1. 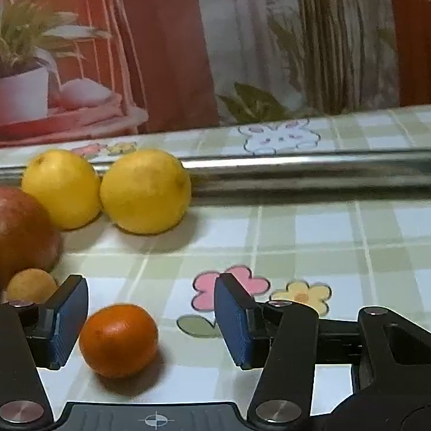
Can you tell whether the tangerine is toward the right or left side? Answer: left
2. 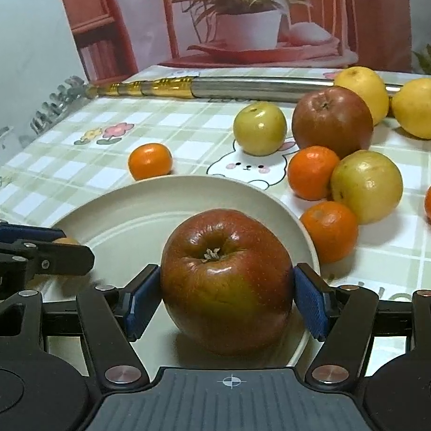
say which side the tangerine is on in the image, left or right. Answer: right
